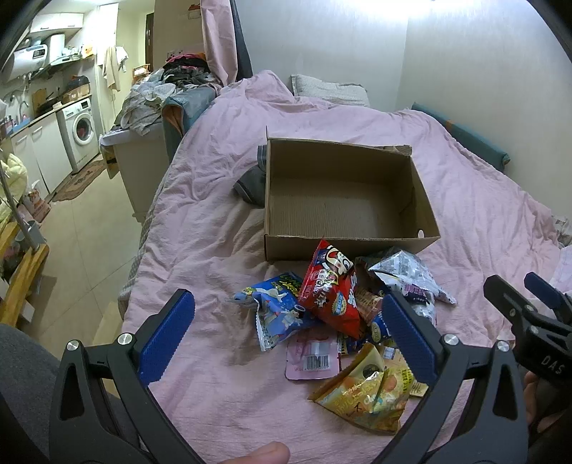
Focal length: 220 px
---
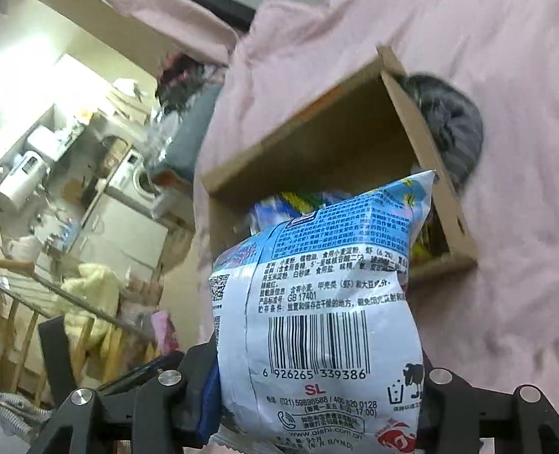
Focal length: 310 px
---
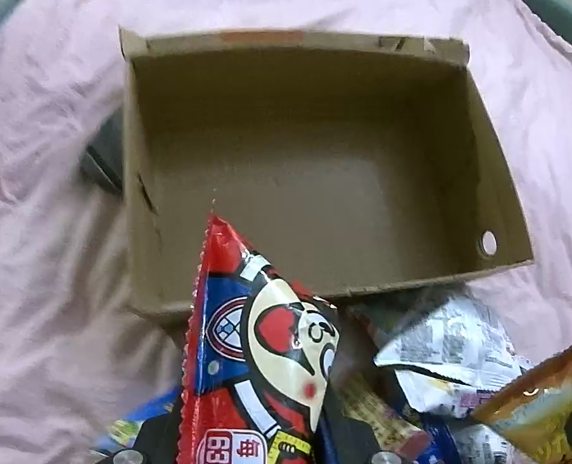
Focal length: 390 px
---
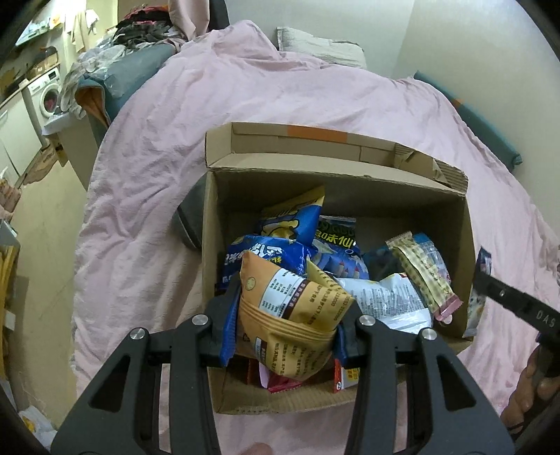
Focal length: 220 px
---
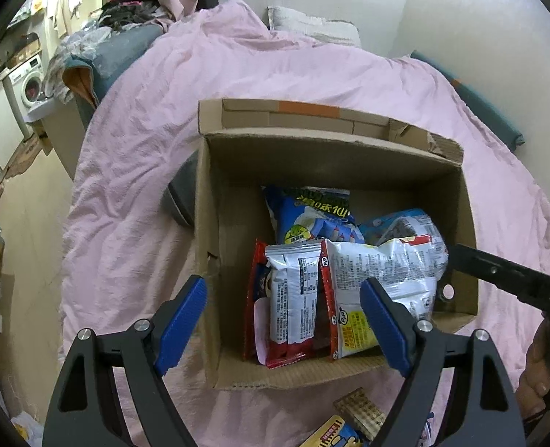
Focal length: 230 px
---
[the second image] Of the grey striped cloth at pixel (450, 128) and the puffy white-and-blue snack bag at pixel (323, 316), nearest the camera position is the puffy white-and-blue snack bag.
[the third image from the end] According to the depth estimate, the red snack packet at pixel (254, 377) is 0.08 m from the camera.
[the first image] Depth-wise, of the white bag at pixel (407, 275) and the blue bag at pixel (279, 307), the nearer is the blue bag.
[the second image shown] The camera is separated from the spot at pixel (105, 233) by 2.46 m.
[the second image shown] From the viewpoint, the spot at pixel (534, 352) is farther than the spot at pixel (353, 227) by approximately 0.08 m.
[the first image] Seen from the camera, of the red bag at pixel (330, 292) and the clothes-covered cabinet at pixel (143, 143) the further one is the clothes-covered cabinet.
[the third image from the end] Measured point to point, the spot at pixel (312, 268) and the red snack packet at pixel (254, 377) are 0.23 m apart.
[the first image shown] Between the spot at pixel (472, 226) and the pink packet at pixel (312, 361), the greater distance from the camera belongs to the spot at pixel (472, 226).
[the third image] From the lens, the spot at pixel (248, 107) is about 0.33 m away.
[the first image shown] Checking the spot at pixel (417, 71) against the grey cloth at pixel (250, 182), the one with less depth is the grey cloth at pixel (250, 182).
